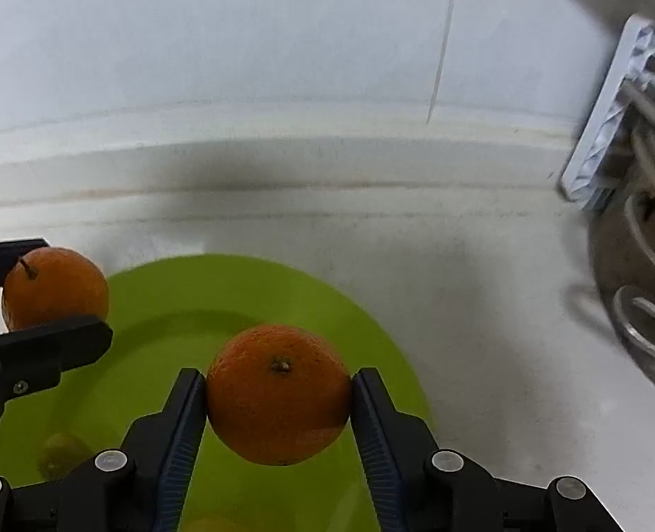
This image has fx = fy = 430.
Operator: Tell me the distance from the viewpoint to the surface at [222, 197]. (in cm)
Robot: I'd estimate 30 centimetres.
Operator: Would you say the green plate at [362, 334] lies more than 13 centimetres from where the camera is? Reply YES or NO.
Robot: YES
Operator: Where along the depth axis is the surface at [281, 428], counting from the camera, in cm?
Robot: Approximately 10 centimetres.
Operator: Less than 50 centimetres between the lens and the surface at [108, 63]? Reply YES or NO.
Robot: YES
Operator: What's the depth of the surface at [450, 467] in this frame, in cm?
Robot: 8 centimetres, roughly.
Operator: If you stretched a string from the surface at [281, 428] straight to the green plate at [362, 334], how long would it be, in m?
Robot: It comes to 0.12 metres.
